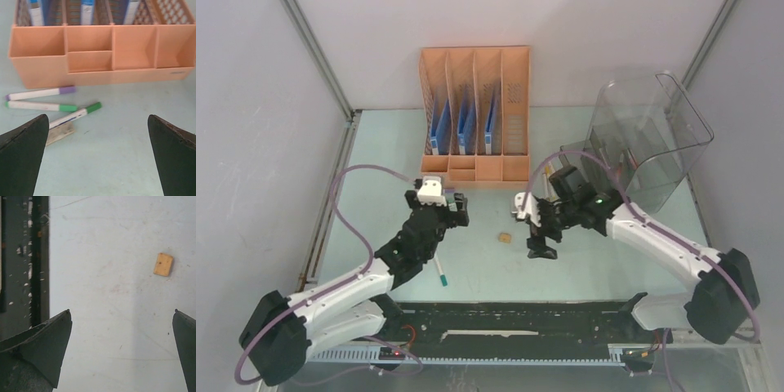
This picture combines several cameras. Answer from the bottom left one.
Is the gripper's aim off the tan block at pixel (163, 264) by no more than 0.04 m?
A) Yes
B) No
B) No
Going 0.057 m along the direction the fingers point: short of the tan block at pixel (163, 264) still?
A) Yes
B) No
A) Yes
